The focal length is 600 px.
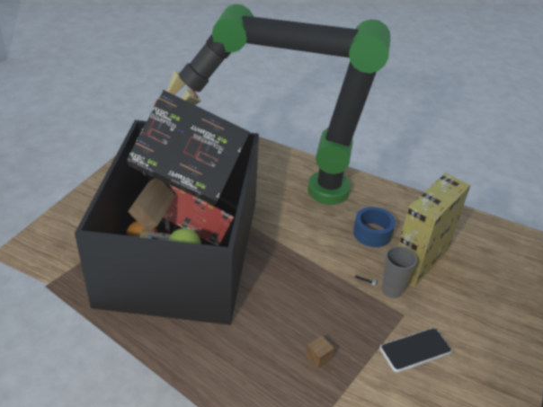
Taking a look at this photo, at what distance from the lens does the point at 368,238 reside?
1.457m

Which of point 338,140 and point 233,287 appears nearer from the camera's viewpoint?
point 233,287

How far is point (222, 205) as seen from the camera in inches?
61.12

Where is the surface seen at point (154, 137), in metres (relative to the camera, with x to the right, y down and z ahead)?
(-0.248, -0.141, 1.273)

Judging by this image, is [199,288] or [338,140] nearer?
[199,288]

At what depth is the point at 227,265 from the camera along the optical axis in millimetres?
1149

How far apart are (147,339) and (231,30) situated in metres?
0.739

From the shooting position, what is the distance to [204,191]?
127.4cm

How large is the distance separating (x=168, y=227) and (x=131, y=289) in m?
0.247

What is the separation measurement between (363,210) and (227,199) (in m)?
0.350

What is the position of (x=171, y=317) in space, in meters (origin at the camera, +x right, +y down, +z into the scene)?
(-0.211, 0.241, 1.271)

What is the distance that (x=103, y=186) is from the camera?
1.246m

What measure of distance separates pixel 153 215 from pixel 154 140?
0.159 m

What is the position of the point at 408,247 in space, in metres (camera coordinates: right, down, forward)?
(0.306, 0.098, 1.330)

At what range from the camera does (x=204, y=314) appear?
49.26 inches

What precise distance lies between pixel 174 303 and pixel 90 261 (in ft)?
0.619

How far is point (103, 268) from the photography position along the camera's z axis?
1.193 metres

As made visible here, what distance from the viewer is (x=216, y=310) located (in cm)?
124.0

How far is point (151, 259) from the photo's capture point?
116.1 cm

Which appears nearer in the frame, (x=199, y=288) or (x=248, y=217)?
(x=199, y=288)

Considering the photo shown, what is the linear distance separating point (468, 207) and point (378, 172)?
1223 mm
